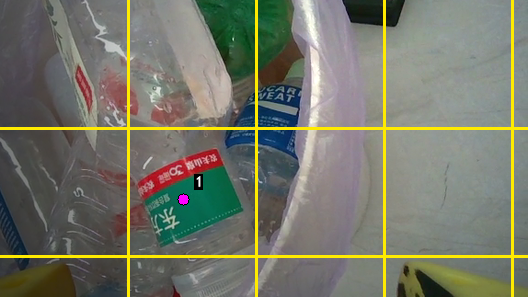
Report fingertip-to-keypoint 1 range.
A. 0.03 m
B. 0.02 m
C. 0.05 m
C

